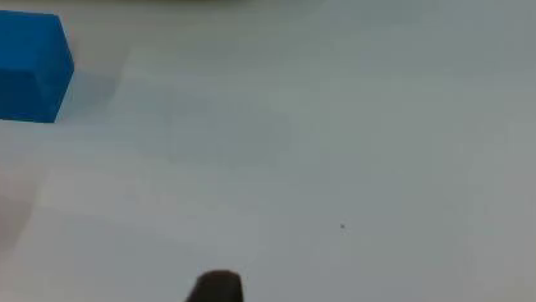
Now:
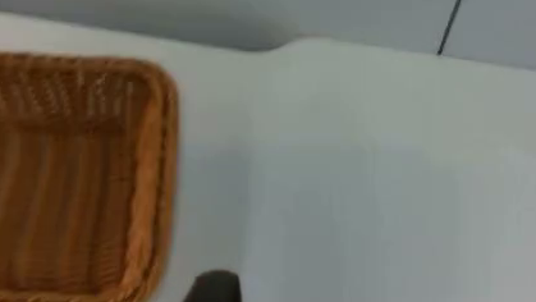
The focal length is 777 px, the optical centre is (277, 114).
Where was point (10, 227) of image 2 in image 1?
out of view
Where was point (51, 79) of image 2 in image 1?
out of view
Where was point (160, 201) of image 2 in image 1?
out of view
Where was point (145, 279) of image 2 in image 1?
out of view
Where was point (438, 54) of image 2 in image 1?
out of view
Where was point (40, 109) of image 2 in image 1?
out of view
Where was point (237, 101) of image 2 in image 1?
out of view
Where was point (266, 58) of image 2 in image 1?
out of view
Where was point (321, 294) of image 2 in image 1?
out of view
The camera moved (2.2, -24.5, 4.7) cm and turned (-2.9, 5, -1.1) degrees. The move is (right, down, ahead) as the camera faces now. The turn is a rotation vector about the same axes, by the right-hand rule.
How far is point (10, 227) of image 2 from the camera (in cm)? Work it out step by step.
Match in image 1: out of view, so can't triangulate
Depth by eye ≈ 53.1 cm
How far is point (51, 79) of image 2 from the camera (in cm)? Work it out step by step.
Match in image 1: out of view, so can't triangulate
Depth by eye ≈ 56.0 cm
